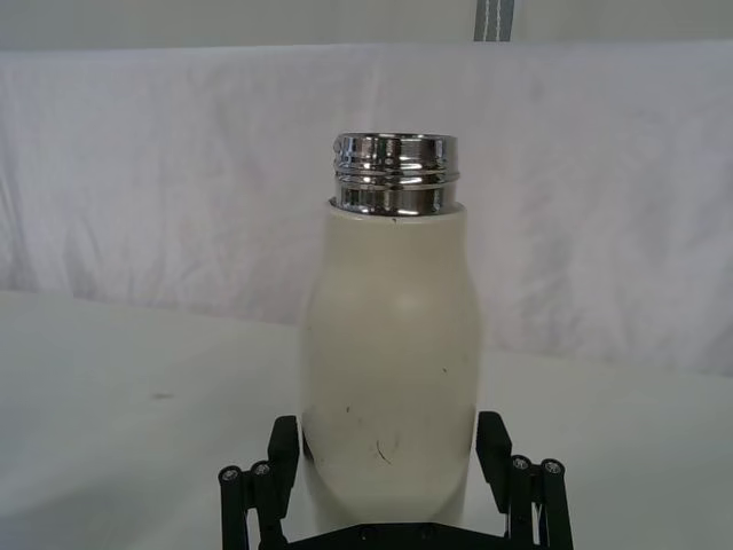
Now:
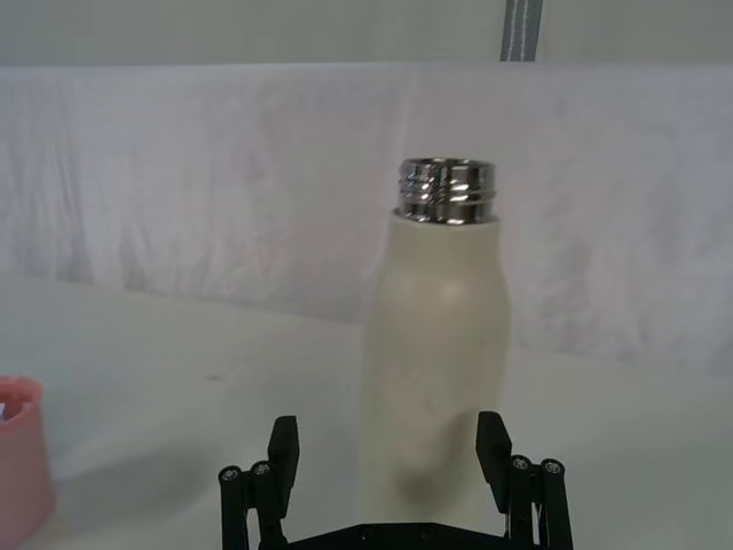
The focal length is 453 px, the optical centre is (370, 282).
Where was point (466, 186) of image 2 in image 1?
[420, 164]
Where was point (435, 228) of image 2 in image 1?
[382, 222]
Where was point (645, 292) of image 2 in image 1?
[631, 289]
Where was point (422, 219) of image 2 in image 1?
[364, 210]
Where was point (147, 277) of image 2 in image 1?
[96, 283]
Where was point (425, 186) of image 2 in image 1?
[366, 165]
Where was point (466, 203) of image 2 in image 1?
[421, 187]
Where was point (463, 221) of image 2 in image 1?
[418, 212]
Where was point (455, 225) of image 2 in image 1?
[407, 216]
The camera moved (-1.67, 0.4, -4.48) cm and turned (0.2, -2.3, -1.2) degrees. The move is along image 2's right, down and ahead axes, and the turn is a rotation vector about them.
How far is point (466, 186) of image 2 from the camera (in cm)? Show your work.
Same point in image 1: (420, 164)
Lens distortion: small
Without the rotation = (420, 164) rotated by (-0.2, 2.3, 1.2) degrees = (441, 166)
Disparity in x = 441 - 466 = -25 px
Pixels from centre = 441 - 370 = 71 px
Depth = (focal length * move right - pixels from centre * move ahead) / disparity = (453 * (-1.67) - 71 * (-4.48)) / (-25) = (-756.51 - (-318.08)) / (-25) = -438.43 / (-25) = 17.5 cm
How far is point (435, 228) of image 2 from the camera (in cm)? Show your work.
Same point in image 1: (382, 222)
Lens distortion: small
Without the rotation = (382, 222) rotated by (-0.2, 2.3, 1.2) degrees = (401, 224)
Disparity in x = 401 - 435 = -34 px
Pixels from centre = 401 - 370 = 31 px
Depth = (focal length * move right - pixels from centre * move ahead) / disparity = (453 * (-1.67) - 31 * (-4.48)) / (-34) = (-756.51 - (-138.88)) / (-34) = -617.63 / (-34) = 18.2 cm
